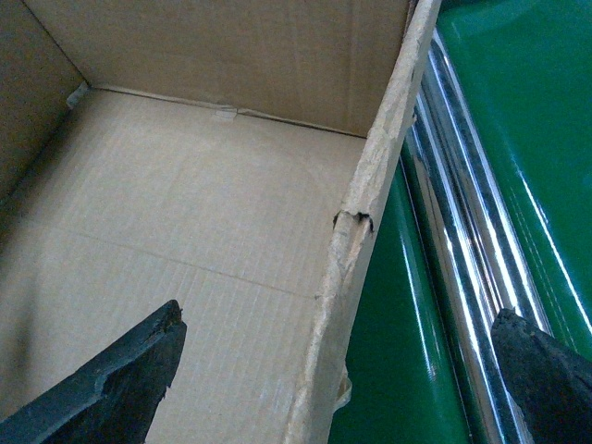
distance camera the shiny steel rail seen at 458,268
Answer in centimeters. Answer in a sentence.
From where the picture was taken, the shiny steel rail seen at 458,268 is about 29.4 cm away.
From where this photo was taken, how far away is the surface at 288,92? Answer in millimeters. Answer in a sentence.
Relative to the camera, the surface at 288,92 sits at a depth of 300 mm.
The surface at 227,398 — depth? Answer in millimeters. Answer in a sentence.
The depth of the surface at 227,398 is 245 mm.
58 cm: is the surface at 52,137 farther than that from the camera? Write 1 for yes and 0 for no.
0
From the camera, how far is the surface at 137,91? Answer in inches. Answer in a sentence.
The surface at 137,91 lies at roughly 14.1 in from the camera.
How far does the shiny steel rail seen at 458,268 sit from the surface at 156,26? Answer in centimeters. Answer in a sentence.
Taking depth into account, the surface at 156,26 and the shiny steel rail seen at 458,268 are 29.7 cm apart.
